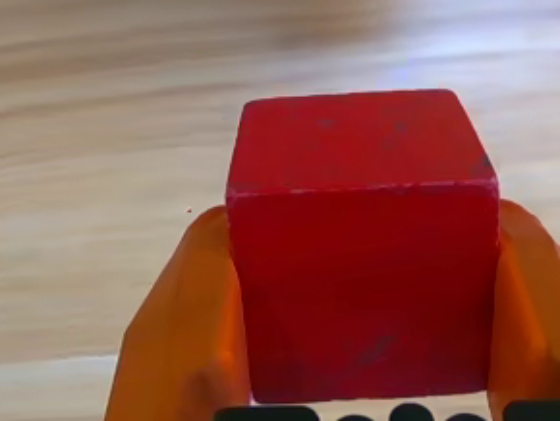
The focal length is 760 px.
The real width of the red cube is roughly four centimetres.
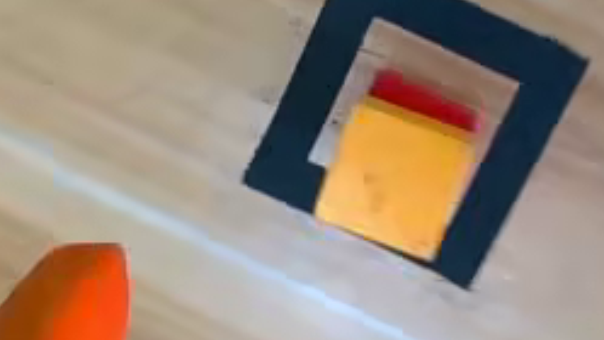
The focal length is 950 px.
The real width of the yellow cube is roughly four centimetres.
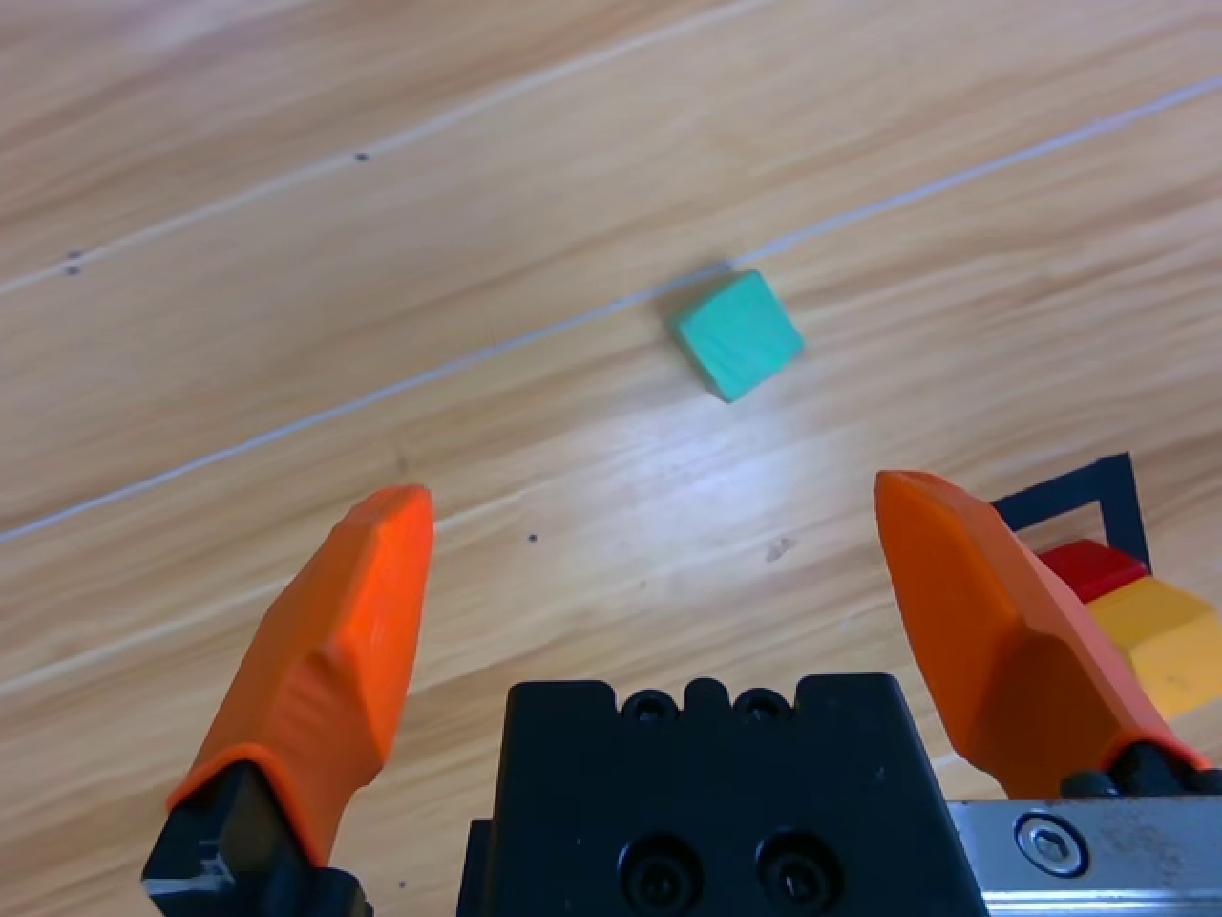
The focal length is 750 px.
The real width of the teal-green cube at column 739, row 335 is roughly four centimetres.
